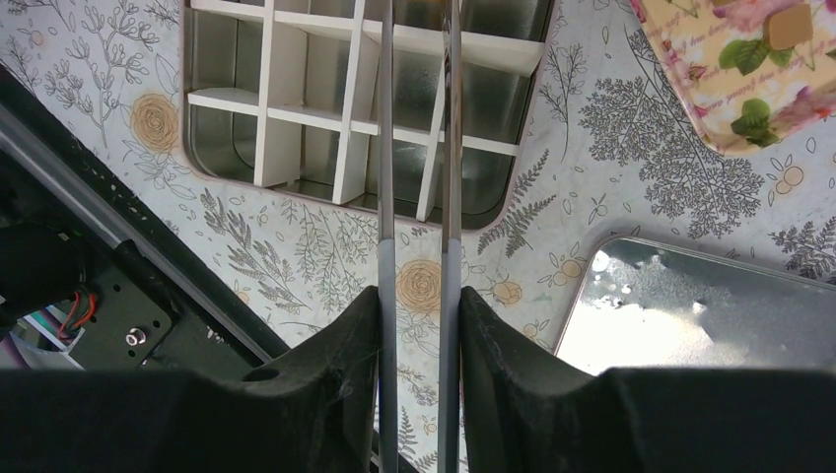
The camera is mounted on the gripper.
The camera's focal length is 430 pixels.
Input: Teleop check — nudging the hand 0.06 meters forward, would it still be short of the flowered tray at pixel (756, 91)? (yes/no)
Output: Yes.
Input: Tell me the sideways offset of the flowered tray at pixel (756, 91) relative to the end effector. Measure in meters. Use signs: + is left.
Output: -0.183
